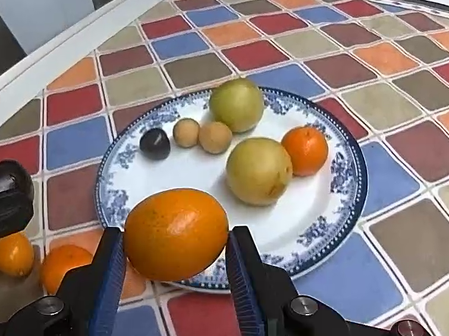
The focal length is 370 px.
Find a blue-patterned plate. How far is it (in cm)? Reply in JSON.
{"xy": [294, 232], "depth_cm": 24.4}
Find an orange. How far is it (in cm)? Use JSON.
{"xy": [178, 229], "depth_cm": 11.0}
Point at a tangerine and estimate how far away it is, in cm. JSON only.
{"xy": [62, 259], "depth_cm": 22.4}
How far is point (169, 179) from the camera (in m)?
0.306
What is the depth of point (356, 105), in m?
0.344
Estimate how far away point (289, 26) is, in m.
0.501
